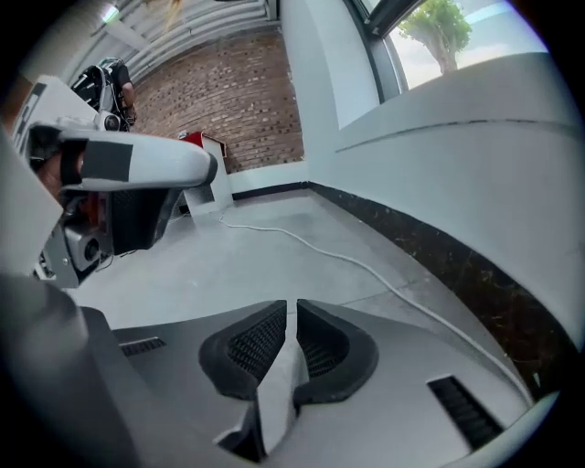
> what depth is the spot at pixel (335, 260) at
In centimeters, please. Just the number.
31.9
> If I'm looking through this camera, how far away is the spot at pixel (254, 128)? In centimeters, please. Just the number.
137.2
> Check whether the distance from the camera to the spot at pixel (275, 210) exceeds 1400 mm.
Nope.
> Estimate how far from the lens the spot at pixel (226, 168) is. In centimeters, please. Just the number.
152.4
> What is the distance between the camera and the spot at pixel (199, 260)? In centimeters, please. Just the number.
40.4
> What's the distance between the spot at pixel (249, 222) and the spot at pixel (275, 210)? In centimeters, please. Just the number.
20.0
